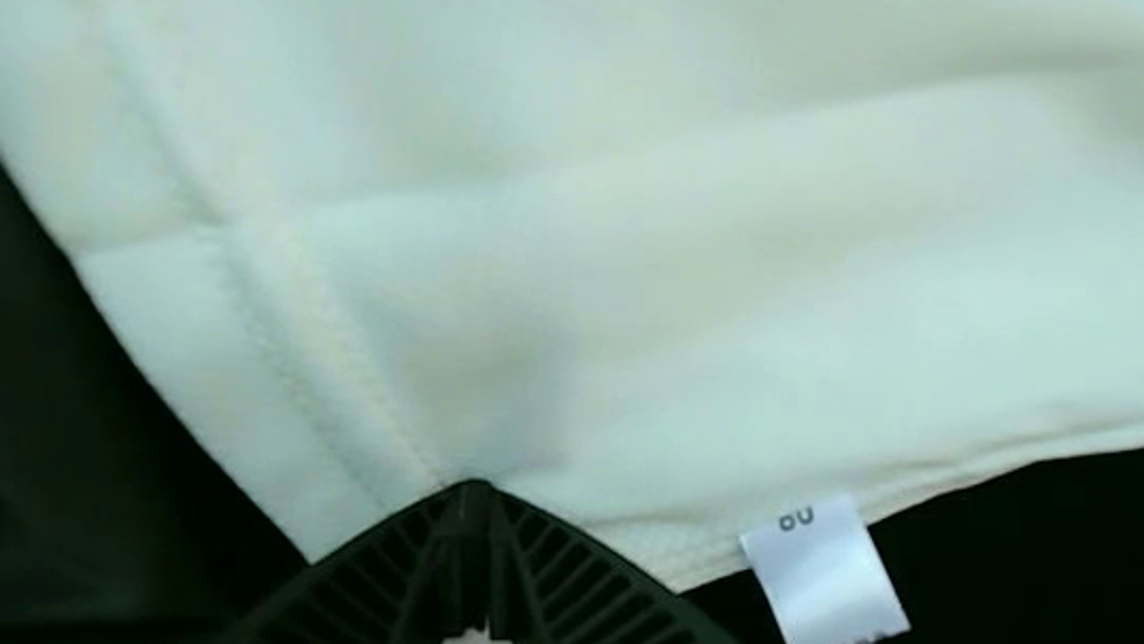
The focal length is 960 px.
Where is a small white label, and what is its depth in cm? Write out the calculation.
Pixel: (821, 570)
Opposite edges: (770, 606), (879, 557)
Size in the image = sqrt((879 - 770)^2 + (606 - 557)^2) = 120 px
Real size: about 1.8 cm
Distance from the camera = focal length * real size / size in the image = 960 * 1.8 / 120 = 14.4 cm
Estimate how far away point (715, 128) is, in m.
0.138
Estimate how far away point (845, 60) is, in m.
0.133
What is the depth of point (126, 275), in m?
0.133
